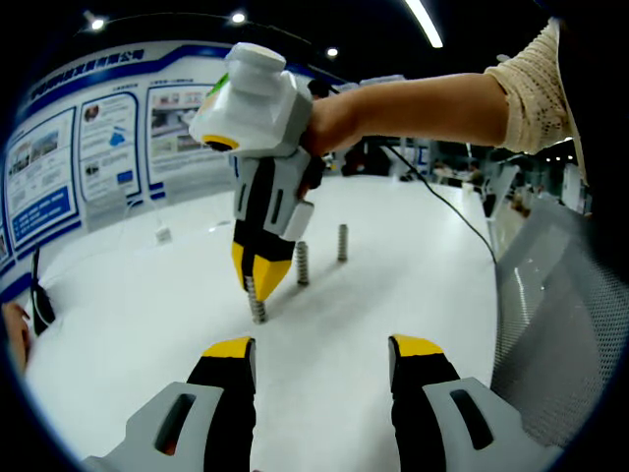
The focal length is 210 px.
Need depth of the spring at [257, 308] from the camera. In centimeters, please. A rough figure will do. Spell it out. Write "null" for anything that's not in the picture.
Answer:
nineteen centimetres
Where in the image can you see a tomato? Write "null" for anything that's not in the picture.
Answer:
null
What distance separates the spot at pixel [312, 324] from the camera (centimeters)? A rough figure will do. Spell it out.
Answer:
twenty centimetres
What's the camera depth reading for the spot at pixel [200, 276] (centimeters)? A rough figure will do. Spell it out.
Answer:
twenty-eight centimetres
